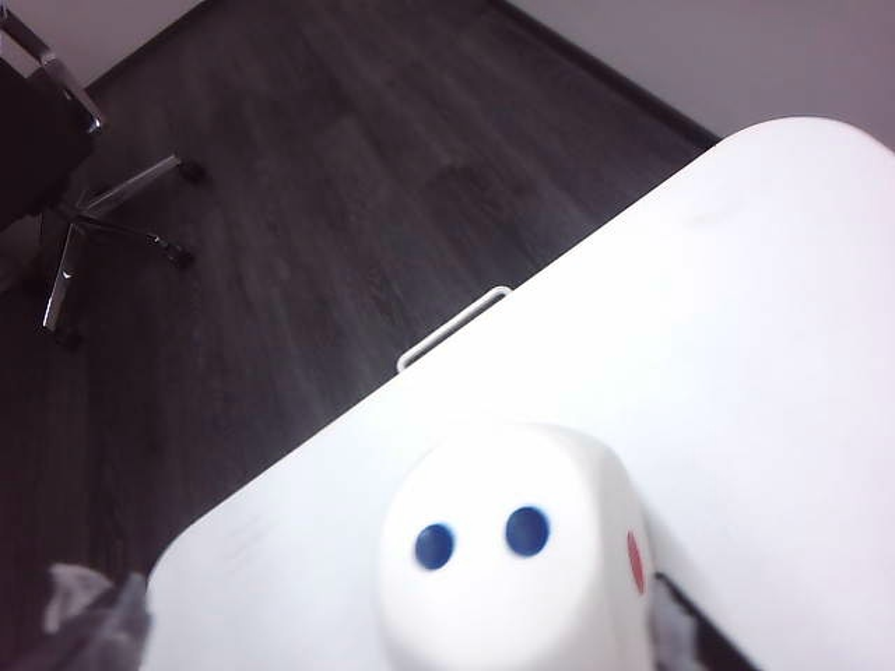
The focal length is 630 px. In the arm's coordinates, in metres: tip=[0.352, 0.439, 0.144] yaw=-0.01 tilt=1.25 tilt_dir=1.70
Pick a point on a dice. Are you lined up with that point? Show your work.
Dice: at (518, 558)
Spot straight below the gripper: below the picture
Error right in the picture ~ -0.012 m
Error up in the picture ~ 0.038 m
Picture right, in the arm's axes = (cos(yaw), sin(yaw)) = (cos(-0.01), sin(-0.01)) = (1.000, -0.010)
Picture up, in the arm's axes = (-sin(yaw), cos(yaw)) = (0.010, 1.000)
Move = error right * picture right + error up * picture up = -0.012 * (1.000, -0.010) + 0.038 * (0.010, 1.000) = (-0.012, 0.038) m
Goal = tip + move = (0.352, 0.439) + (-0.012, 0.038) = (0.340, 0.477) m
Length of the move = sqrt((-0.012)**2 + 0.038**2) = 0.040 m
Lined up (within 0.02 m)? 0.040 >= 0.02, so no
